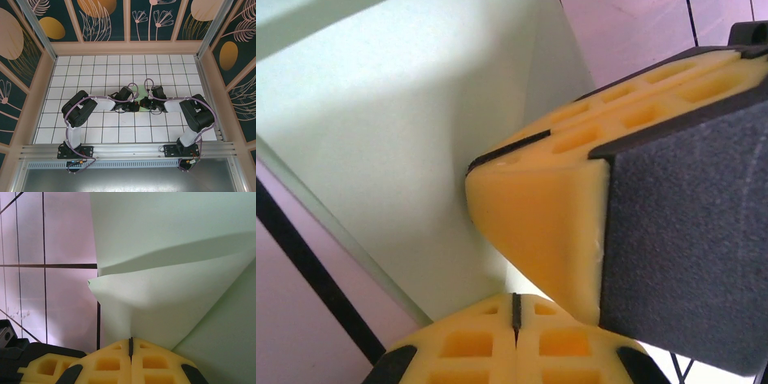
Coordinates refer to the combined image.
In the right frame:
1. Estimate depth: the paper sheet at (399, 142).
7.6 centimetres
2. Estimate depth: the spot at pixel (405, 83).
7.6 centimetres
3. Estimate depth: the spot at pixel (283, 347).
6.2 centimetres
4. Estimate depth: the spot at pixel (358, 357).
7.1 centimetres
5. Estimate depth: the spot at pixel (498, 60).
9.2 centimetres
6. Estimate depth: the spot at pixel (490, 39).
9.0 centimetres
